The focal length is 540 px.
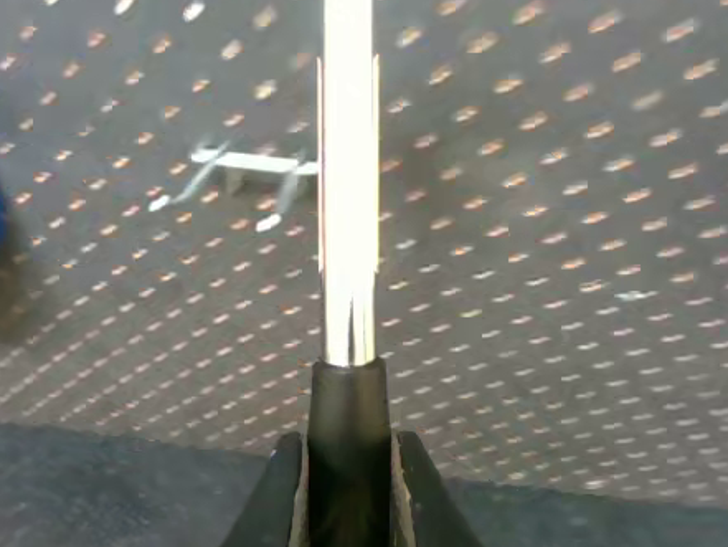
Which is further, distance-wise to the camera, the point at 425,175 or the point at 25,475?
the point at 25,475

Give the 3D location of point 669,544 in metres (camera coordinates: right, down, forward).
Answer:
(0.200, 0.177, 0.356)

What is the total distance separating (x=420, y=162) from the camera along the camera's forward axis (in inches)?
8.73

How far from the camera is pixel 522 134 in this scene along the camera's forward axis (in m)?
0.211

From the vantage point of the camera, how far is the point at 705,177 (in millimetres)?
217

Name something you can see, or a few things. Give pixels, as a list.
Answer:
- double wire hook (241, 171)

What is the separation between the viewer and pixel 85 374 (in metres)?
0.331

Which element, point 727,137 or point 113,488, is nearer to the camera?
point 727,137

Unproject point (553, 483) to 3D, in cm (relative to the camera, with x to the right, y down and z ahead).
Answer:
(12.9, 14.2, 36.9)

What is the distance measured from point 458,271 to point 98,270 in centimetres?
18.2

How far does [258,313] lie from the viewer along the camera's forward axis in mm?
285

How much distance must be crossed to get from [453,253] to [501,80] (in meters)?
0.081

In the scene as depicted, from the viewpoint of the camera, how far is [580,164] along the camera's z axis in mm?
218

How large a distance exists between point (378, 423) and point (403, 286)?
17.6 cm

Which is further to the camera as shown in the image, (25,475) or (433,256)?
(25,475)

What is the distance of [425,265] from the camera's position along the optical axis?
256 mm

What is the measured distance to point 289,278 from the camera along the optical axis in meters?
0.268

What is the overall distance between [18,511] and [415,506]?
1.193 ft
